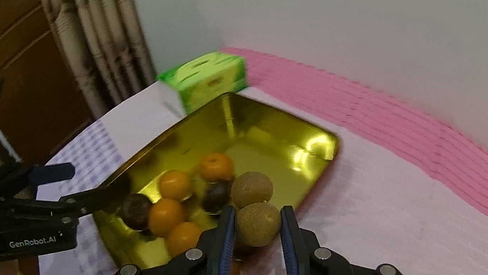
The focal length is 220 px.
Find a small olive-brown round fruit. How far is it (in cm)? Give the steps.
Pixel: (251, 187)
Opposite edges: (231, 194), (272, 182)
Span in the image = sqrt((272 - 231)**2 + (194 - 182)**2) = 43 px
True span ~ 2.4 cm
Distance = focal length * true span / span in the image = 220 * 2.4 / 43 = 12.3 cm
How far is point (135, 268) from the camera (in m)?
0.066
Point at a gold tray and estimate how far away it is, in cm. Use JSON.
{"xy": [263, 139], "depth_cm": 28.9}
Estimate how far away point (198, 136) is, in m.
0.292
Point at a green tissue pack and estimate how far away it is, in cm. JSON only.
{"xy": [192, 84], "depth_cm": 30.7}
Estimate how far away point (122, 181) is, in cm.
22.0
